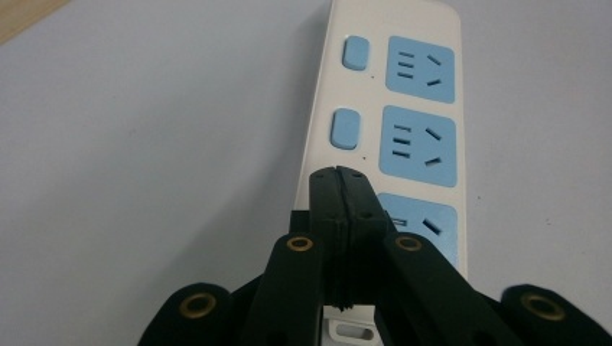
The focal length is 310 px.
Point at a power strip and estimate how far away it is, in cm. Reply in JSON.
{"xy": [403, 123], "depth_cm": 13.9}
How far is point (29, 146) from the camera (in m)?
0.144
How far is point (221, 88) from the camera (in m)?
0.167
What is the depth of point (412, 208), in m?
0.126
